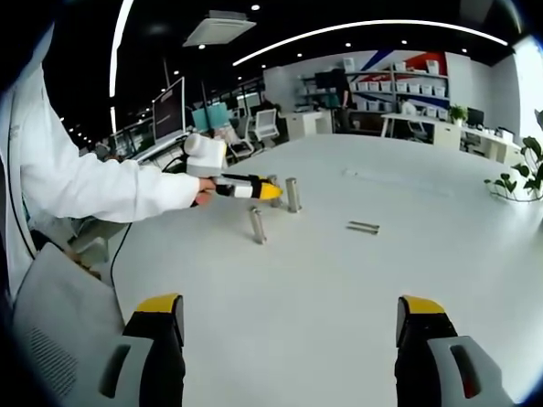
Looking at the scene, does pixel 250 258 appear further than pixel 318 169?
No

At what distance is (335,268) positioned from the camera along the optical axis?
22.9 cm

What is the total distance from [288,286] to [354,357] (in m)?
0.12

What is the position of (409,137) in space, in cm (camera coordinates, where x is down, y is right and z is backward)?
(-157.3, 313.3, -345.5)

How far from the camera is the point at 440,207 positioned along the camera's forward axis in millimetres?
282

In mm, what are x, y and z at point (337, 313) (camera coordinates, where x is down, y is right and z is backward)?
(115, 69, -172)

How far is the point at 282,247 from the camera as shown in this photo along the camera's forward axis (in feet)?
0.94

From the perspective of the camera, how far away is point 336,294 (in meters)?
0.19

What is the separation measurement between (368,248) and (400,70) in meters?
5.60

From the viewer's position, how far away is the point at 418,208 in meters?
0.30

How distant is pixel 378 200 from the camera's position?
0.35 metres

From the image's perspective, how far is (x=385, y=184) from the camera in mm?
403

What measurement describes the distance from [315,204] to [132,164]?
341 mm

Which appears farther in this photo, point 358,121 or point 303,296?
point 358,121

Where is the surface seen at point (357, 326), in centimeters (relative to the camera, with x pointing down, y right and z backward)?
(12.4, 8.6, -15.1)

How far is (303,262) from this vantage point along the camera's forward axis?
0.819 feet

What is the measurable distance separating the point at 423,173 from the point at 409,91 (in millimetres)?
5135

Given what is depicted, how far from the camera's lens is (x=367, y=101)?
4.38 m

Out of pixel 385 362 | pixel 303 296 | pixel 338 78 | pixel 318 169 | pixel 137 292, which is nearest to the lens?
pixel 385 362

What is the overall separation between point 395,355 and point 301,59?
659.9cm

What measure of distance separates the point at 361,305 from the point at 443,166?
61.1cm

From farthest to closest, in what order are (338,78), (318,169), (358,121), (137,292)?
1. (358,121)
2. (338,78)
3. (318,169)
4. (137,292)

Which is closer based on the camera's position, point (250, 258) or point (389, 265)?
point (389, 265)
